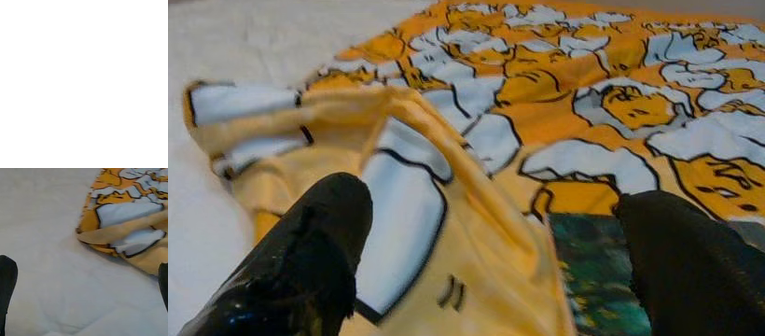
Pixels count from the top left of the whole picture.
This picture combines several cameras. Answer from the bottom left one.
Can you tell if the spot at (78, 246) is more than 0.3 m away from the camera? yep
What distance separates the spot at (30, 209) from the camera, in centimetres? about 66.0 cm
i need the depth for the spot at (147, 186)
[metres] about 0.702 m
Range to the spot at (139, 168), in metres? about 0.881 m
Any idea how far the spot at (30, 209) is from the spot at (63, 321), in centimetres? about 40.7 cm
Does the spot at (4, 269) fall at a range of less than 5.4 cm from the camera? nope
